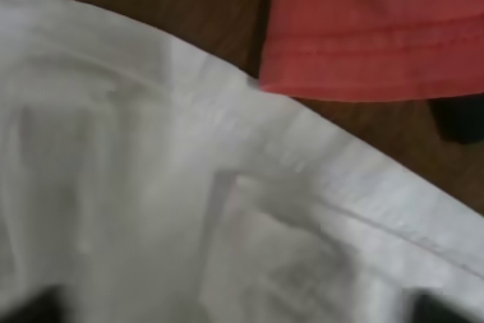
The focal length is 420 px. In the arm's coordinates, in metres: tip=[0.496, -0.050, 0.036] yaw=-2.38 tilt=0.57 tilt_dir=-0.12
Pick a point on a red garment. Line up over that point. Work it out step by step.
Red garment: at (424, 12)
Going straight down, the gripper lands at: (285, 264)
Offset right in the image ≈ 0.041 m
Offset up in the image ≈ 0.073 m
Image right, in the arm's axes = (cos(yaw), sin(yaw)) = (cos(-2.38), sin(-2.38)) = (-0.724, -0.690)
Image up, in the arm's axes = (-sin(yaw), cos(yaw)) = (0.690, -0.724)
Move = offset right × image right + offset up × image up = 0.041 × (-0.724, -0.690) + 0.073 × (0.690, -0.724) = (0.021, -0.081) m
Goal = tip + move = (0.496, -0.050) + (0.021, -0.081) = (0.517, -0.131) m
Length of the move = √(0.021² + (-0.081)²) = 0.084 m
Lined up before the move (within 0.02 m)? 0.084 ≥ 0.02, so no
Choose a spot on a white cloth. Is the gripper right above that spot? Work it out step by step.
White cloth: at (101, 123)
Going straight down, the gripper lands at: (285, 264)
Offset right in the image ≈ -0.074 m
Offset up in the image ≈ 0.047 m
Image right, in the arm's axes = (cos(yaw), sin(yaw)) = (cos(-2.38), sin(-2.38)) = (-0.724, -0.690)
Image up, in the arm's axes = (-sin(yaw), cos(yaw)) = (0.690, -0.724)
Move = offset right × image right + offset up × image up = -0.074 × (-0.724, -0.690) + 0.047 × (0.690, -0.724) = (0.086, 0.017) m
Goal = tip + move = (0.496, -0.050) + (0.086, 0.017) = (0.582, -0.033) m
Length of the move = √(0.086² + 0.017²) = 0.088 m
Lined up (within 0.02 m)? 0.088 ≥ 0.02, so no
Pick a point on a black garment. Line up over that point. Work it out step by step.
Black garment: at (482, 116)
Going straight down, the gripper lands at: (285, 264)
Offset right in the image ≈ 0.055 m
Offset up in the image ≈ 0.046 m
Image right, in the arm's axes = (cos(yaw), sin(yaw)) = (cos(-2.38), sin(-2.38)) = (-0.724, -0.690)
Image up, in the arm's axes = (-sin(yaw), cos(yaw)) = (0.690, -0.724)
Move = offset right × image right + offset up × image up = 0.055 × (-0.724, -0.690) + 0.046 × (0.690, -0.724) = (-0.008, -0.071) m
Goal = tip + move = (0.496, -0.050) + (-0.008, -0.071) = (0.488, -0.121) m
Length of the move = √((-0.008)² + (-0.071)²) = 0.071 m
Lined up before the move (within 0.02 m)? 0.071 ≥ 0.02, so no
